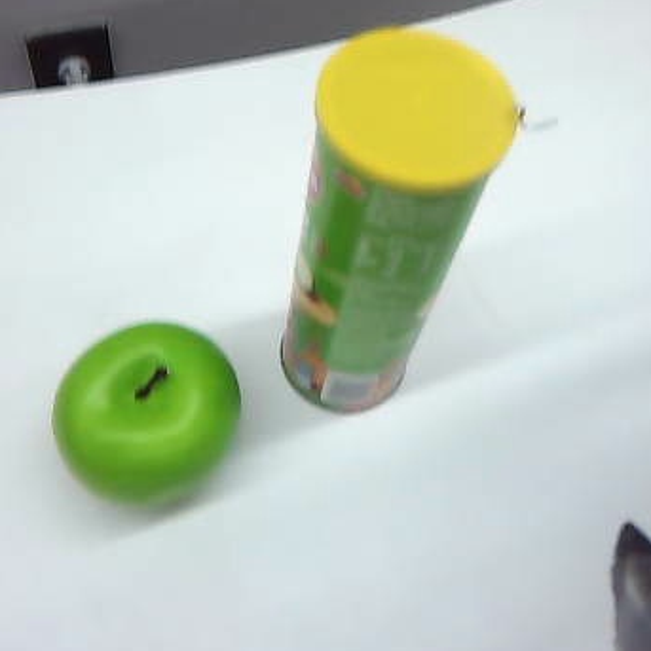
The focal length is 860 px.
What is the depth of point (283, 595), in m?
0.391
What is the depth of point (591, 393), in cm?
47.4
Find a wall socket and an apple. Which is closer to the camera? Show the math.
Wall socket: at (71, 55), depth ≈ 99.5 cm
Apple: at (145, 410), depth ≈ 36.4 cm
Compare the depths: 36.4 < 99.5
Answer: apple
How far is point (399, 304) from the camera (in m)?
0.353
